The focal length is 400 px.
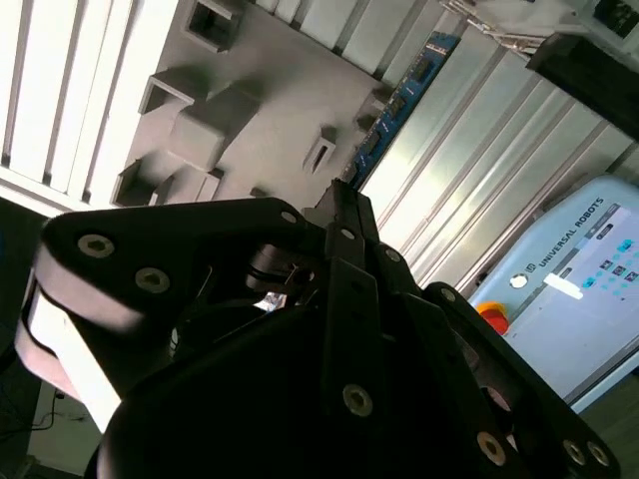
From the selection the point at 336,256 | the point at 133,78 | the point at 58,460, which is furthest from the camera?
the point at 58,460

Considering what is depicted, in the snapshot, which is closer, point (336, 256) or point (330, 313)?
point (330, 313)

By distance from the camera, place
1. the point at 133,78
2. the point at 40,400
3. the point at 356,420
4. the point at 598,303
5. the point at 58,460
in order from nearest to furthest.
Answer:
1. the point at 356,420
2. the point at 133,78
3. the point at 598,303
4. the point at 40,400
5. the point at 58,460

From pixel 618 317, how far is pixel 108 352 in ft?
1.684

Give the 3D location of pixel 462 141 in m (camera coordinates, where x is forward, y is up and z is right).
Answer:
(0.359, 0.087, 0.131)

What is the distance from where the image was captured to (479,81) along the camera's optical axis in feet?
1.092

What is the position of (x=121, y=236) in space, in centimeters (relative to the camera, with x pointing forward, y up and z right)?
(8.0, 0.0, -4.0)

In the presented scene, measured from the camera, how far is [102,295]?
68 millimetres

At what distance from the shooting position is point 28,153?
379mm

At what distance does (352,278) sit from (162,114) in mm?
313

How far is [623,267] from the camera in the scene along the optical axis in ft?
1.278

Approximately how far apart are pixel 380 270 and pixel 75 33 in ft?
1.143

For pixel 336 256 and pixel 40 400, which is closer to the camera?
pixel 336 256

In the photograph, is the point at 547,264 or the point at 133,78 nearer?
the point at 133,78

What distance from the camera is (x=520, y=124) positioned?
13.75 inches

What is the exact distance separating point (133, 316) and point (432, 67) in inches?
6.06

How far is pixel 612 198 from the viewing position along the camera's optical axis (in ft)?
1.123

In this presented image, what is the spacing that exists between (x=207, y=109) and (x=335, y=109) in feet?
0.446

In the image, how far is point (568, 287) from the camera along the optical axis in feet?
1.310

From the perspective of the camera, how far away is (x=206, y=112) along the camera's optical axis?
0.233 m

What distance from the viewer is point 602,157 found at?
1.182 feet

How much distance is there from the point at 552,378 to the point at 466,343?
0.452 meters

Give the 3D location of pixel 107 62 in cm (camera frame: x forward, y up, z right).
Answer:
(33.4, 14.9, -18.0)
